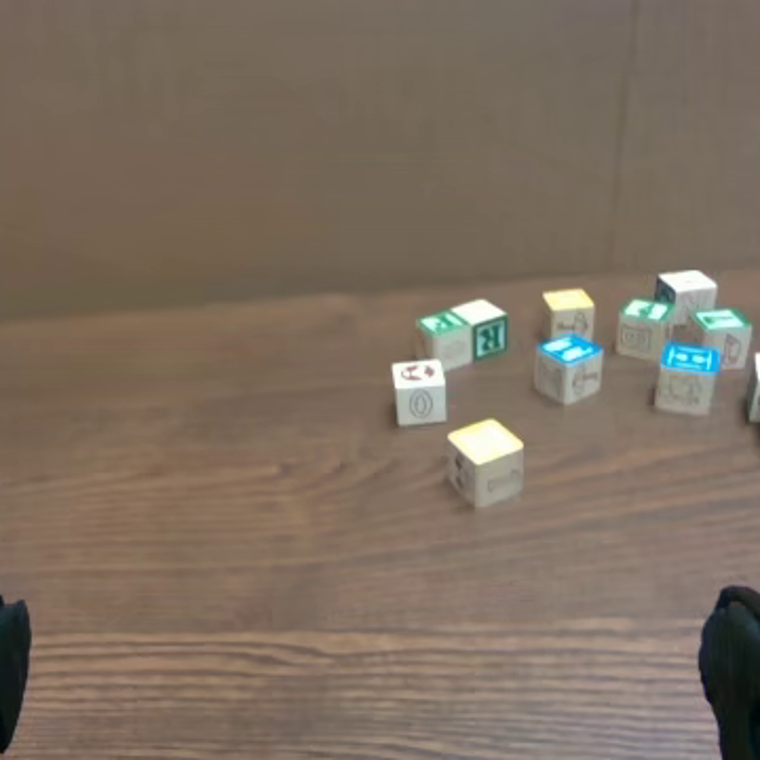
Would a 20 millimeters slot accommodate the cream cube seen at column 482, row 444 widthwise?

No.

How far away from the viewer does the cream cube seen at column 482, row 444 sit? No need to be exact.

About 0.35 meters.

